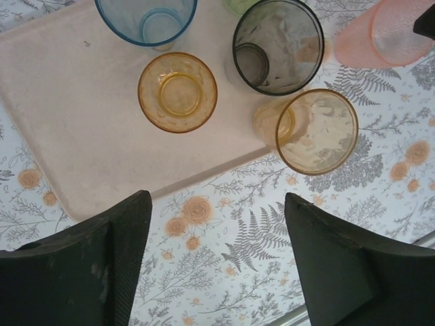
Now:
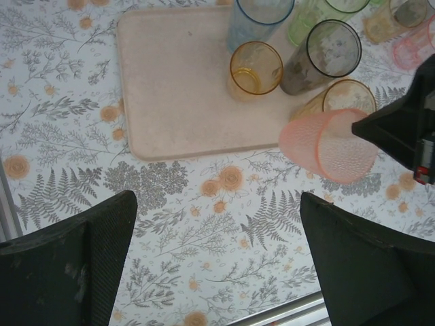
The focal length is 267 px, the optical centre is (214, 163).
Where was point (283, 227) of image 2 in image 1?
[270, 244]
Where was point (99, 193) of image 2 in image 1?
hidden
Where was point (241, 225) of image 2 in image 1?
[222, 254]
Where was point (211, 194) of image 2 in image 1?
[180, 233]
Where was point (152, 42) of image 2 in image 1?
[42, 72]
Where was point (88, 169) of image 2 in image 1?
hidden
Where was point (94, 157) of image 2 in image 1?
[34, 230]
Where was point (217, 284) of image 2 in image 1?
[212, 315]
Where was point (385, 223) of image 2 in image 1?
[392, 208]
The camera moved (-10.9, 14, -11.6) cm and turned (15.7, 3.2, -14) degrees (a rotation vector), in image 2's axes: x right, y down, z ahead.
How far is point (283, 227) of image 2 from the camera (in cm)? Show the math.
Same point in image 1: (270, 244)
Lens distortion: small
With the camera's turn undone = (270, 244) rotated by (-15.7, -3.2, 14) degrees = (228, 343)
Disparity in y = 343 - 227 = 116 px
Pixels from centre = 343 - 163 = 180 px
Depth = (focal length · move down - pixels from centre · move ahead) / disparity = (267 · 14 - 180 · (-11.6)) / 116 = (3738 - (-2088)) / 116 = 5826 / 116 = 50.2 cm
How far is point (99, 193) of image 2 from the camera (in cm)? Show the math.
Same point in image 1: hidden, so can't triangulate
Depth by eye ≈ 46.0 cm
